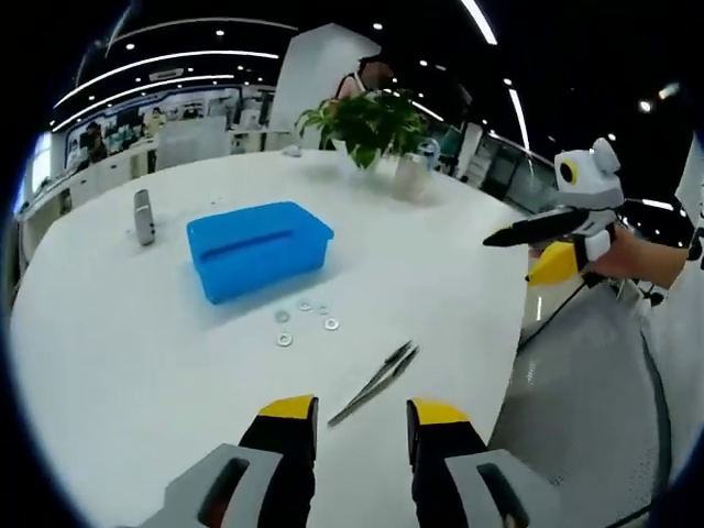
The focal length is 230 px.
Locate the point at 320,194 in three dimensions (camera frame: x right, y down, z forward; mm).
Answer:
(-109, -218, 538)

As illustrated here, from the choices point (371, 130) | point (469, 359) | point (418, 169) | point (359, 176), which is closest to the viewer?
point (469, 359)

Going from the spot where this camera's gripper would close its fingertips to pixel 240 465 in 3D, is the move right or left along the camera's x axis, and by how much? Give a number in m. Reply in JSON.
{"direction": "left", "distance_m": 0.040}

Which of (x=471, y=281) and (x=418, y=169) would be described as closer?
(x=471, y=281)

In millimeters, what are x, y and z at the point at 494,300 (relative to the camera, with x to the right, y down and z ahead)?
(216, 30, 346)

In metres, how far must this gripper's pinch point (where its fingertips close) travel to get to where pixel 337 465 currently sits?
0.081

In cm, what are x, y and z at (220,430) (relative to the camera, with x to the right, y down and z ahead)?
(-11.0, 11.3, 12.6)

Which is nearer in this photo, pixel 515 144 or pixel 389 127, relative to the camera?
pixel 389 127

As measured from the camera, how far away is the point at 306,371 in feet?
0.626

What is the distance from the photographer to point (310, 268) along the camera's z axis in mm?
294

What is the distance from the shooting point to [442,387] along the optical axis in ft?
0.671

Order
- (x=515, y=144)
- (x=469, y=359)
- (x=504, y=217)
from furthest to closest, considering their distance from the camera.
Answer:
(x=515, y=144) > (x=504, y=217) > (x=469, y=359)

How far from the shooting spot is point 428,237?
18.64 inches

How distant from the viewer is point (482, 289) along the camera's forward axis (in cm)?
36.4

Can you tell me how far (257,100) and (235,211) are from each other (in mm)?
4709

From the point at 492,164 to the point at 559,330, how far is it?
187.75 inches

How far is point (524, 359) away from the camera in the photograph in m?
0.252

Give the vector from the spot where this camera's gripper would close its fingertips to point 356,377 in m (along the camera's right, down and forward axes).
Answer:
(-0.011, 0.027, 0.081)

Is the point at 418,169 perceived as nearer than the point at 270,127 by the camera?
Yes

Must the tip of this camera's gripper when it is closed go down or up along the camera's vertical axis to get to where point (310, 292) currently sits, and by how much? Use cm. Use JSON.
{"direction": "up", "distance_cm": 4.8}

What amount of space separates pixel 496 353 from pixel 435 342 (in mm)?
92

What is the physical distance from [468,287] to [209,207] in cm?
51.4

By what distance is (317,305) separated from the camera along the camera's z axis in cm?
25.6

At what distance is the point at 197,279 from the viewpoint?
0.235 metres

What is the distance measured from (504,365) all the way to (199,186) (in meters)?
0.741

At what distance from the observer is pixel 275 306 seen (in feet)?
0.782

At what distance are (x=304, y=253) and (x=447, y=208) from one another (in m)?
0.607
